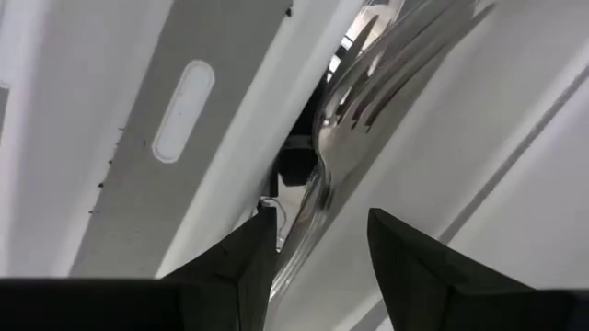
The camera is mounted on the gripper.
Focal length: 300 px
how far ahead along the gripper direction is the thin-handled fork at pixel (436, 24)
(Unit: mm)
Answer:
22 mm in the pointing direction.
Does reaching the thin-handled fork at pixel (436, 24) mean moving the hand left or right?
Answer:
It's right for the thin-handled fork at pixel (436, 24).
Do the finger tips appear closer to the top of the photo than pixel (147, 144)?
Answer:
No.
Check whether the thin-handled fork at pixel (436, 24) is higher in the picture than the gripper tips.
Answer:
Yes.
